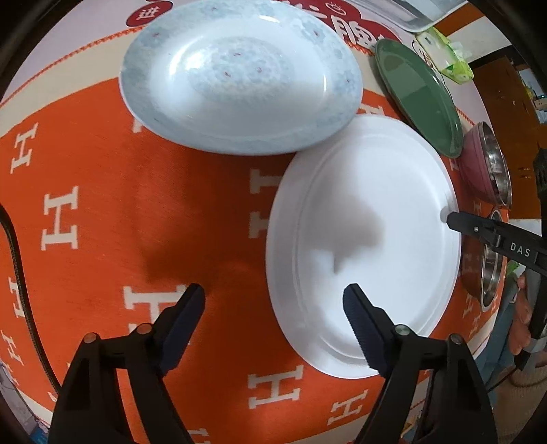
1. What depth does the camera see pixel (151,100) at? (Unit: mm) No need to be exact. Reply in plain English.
Pixel (151,100) sits 99 millimetres from the camera.
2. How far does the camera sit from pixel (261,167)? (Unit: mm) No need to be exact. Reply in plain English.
The depth of pixel (261,167) is 135 millimetres.
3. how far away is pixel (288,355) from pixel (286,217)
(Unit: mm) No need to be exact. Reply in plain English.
The direct distance between pixel (286,217) and pixel (288,355) works out to 105 millimetres.
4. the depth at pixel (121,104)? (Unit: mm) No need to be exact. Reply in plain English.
Pixel (121,104) is at a depth of 106 millimetres.
